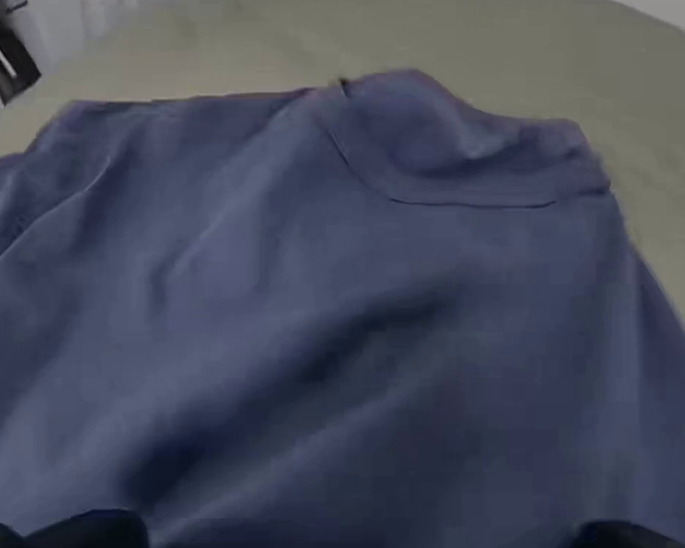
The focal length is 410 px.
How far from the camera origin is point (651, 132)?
0.204 meters

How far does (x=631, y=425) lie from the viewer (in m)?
0.106

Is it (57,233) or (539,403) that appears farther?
(57,233)

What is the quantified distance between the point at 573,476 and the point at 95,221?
0.226m

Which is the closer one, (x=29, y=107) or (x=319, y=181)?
(x=319, y=181)

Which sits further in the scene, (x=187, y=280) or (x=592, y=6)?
(x=592, y=6)

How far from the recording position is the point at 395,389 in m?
0.119

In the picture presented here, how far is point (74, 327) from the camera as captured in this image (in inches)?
5.87

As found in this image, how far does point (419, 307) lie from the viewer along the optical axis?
5.40 inches

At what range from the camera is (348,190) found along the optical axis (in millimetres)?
174

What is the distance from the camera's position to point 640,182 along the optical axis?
0.175 metres

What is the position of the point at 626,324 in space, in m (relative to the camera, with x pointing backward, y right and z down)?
(-0.126, 0.102, 0.015)

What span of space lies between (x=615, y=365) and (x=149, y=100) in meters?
0.324

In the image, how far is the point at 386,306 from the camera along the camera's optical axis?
13.7 cm

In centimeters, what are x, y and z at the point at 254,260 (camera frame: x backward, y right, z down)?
(-15.7, -3.3, -0.6)

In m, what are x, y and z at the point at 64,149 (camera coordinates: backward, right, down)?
(-0.218, -0.173, -0.083)

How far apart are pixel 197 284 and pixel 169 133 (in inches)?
4.35

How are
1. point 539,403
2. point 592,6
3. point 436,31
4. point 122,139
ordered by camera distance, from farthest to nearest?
point 592,6 → point 436,31 → point 122,139 → point 539,403

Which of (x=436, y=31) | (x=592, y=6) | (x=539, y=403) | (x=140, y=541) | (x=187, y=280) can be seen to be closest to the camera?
(x=140, y=541)

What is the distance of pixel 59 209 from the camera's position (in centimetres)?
18.9

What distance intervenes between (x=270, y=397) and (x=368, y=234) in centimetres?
7.2

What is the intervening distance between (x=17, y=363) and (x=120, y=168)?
0.380 feet

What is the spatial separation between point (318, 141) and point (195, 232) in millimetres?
69
